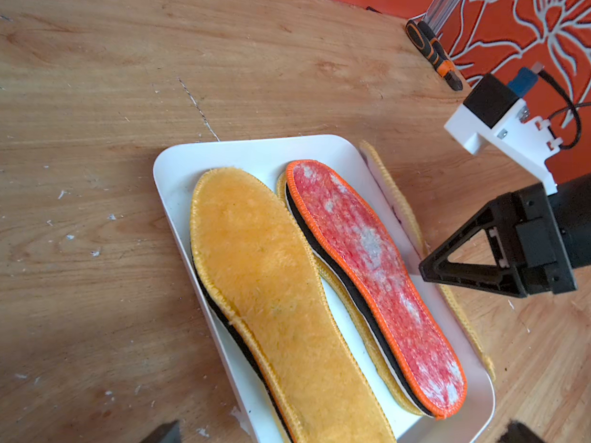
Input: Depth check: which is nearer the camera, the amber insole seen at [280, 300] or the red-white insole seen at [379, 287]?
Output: amber insole
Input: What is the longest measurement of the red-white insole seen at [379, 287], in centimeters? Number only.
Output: 23.6
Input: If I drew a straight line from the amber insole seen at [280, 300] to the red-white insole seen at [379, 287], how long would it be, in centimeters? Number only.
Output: 9.2
